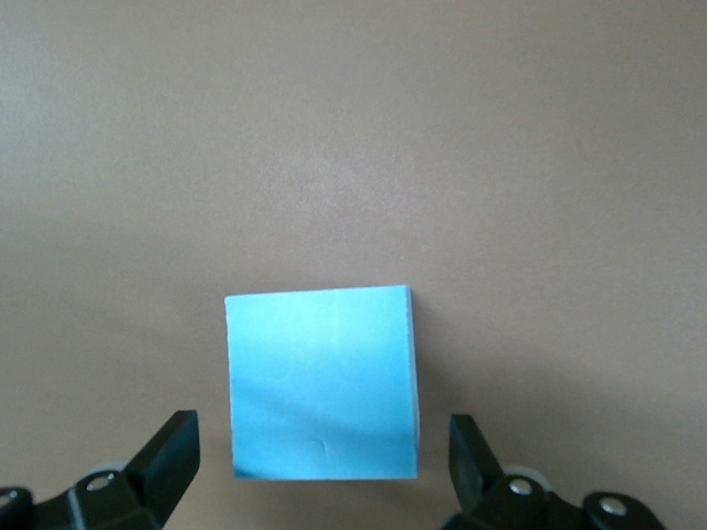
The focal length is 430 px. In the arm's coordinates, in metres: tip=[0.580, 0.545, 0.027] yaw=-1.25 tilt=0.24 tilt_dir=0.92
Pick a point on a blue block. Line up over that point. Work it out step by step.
Blue block: at (323, 359)
Going straight down, the gripper lands at: (328, 422)
Error right in the image ≈ 0.005 m
Error up in the image ≈ 0.028 m
Image right, in the arm's axes = (cos(yaw), sin(yaw)) = (cos(-1.25), sin(-1.25)) = (0.315, -0.949)
Image up, in the arm's axes = (-sin(yaw), cos(yaw)) = (0.949, 0.315)
Move = error right × image right + error up × image up = 0.005 × (0.315, -0.949) + 0.028 × (0.949, 0.315) = (0.028, 0.004) m
Target = tip + move = (0.580, 0.545) + (0.028, 0.004) = (0.608, 0.549) m
Length of the move = √(0.028² + 0.004²) = 0.028 m
Lined up already (within 0.02 m)? 0.028 ≥ 0.02, so no
